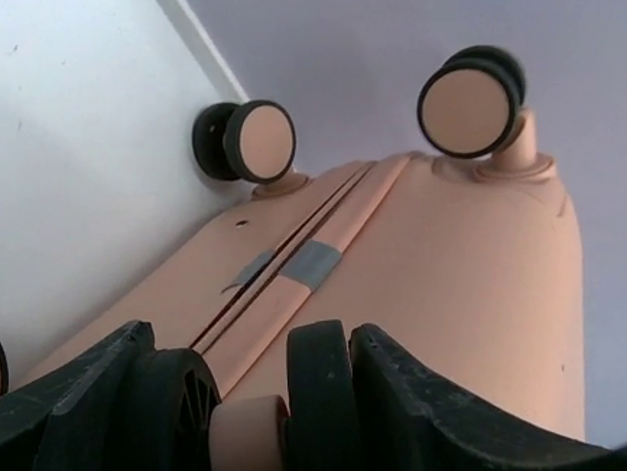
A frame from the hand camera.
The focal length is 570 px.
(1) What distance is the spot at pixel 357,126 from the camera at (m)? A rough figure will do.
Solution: 0.44m
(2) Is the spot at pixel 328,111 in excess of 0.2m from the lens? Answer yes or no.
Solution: Yes
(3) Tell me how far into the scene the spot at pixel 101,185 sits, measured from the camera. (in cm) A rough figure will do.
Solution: 31cm
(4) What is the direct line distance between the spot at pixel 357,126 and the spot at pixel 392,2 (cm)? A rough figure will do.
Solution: 11cm
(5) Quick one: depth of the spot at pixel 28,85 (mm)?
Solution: 270mm
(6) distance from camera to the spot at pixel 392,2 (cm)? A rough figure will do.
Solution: 35cm
